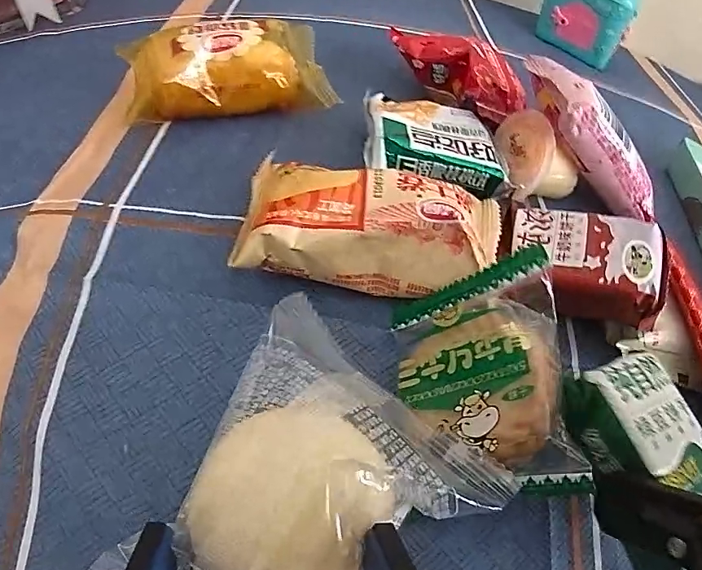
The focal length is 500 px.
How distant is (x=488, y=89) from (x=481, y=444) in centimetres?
18.9

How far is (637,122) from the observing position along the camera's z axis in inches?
13.05

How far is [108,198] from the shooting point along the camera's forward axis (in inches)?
8.21

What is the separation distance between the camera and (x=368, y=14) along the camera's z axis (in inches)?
14.16

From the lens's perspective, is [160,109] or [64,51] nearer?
[160,109]

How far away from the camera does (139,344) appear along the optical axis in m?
0.167

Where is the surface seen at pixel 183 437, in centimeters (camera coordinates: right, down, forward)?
(-5.4, 4.8, 14.9)

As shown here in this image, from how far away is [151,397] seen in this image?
0.155 m

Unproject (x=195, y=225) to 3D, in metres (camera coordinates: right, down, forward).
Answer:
(-0.064, -0.026, 0.203)

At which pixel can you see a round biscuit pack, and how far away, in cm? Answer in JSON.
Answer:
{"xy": [480, 387], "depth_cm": 14.3}

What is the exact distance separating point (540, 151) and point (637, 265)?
0.254 ft

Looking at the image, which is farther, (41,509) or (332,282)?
(332,282)

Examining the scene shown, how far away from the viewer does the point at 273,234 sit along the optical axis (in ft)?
0.557

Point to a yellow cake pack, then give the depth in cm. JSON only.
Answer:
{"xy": [219, 69], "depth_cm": 22.6}

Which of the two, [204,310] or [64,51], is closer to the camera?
[204,310]

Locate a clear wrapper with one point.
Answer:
(284,525)

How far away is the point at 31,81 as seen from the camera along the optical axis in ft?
0.916

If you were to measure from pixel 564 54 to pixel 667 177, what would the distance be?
0.162 meters

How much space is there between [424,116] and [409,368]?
0.134 metres

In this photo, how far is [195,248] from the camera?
196mm
